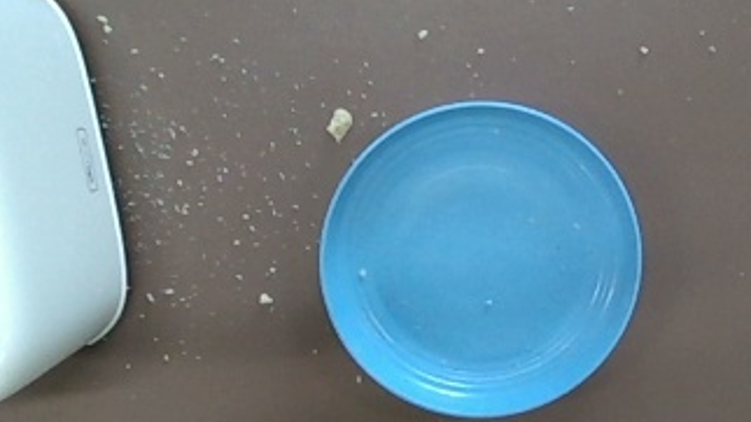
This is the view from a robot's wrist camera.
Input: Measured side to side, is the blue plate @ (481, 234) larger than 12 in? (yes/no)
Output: no
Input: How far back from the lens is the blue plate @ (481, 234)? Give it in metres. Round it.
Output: 0.57
